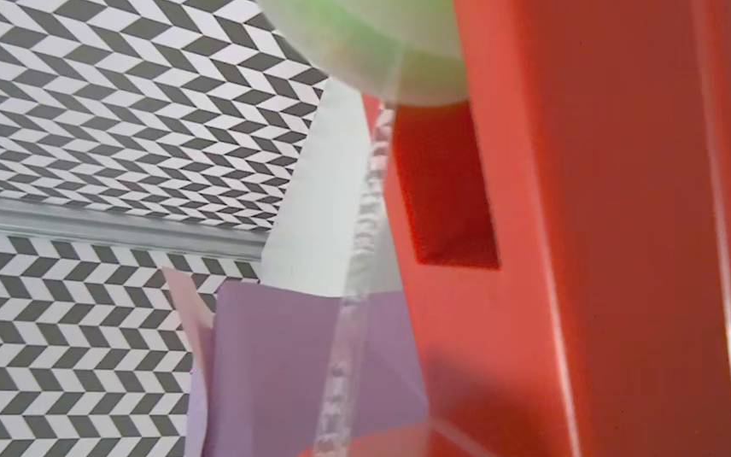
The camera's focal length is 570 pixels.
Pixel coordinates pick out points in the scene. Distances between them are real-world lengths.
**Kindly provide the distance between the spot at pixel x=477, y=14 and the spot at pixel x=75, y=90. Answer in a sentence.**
Going straight from the spot at pixel x=477, y=14 to the spot at pixel x=75, y=90 covers 587 millimetres.

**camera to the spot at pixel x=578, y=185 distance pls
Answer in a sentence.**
The spot at pixel x=578, y=185 appears at a camera distance of 62 millimetres.

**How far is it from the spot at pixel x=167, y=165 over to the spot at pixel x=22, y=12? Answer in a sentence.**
The distance from the spot at pixel x=167, y=165 to the spot at pixel x=22, y=12 is 219 millimetres.

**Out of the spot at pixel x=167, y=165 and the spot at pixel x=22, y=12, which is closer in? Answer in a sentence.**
Measured from the camera, the closer of the spot at pixel x=167, y=165 and the spot at pixel x=22, y=12 is the spot at pixel x=22, y=12.

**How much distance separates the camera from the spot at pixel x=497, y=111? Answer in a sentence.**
The spot at pixel x=497, y=111 lies at roughly 67 millimetres from the camera.

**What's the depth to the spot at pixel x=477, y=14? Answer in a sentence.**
From the viewpoint of this photo, the spot at pixel x=477, y=14 is 67 millimetres away.

